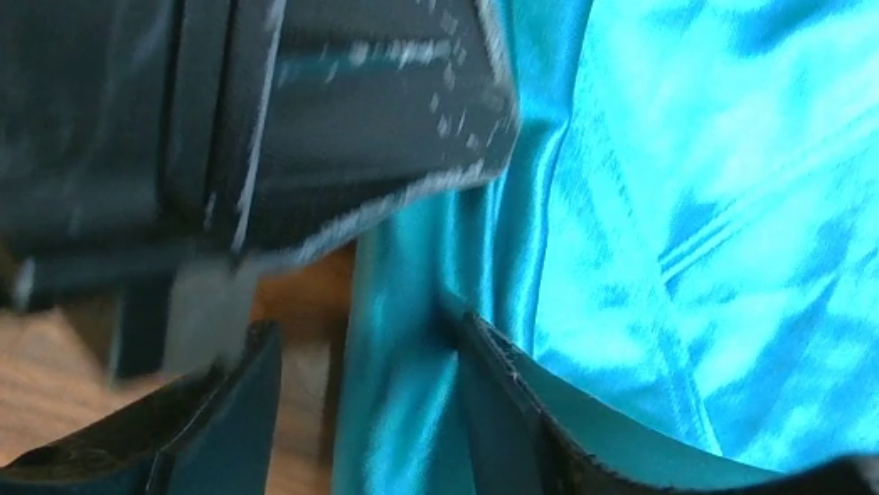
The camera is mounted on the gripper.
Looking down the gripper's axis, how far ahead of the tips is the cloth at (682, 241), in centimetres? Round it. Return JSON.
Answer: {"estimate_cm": 2}
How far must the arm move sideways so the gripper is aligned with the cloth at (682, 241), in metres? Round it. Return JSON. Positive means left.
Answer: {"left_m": -0.08}
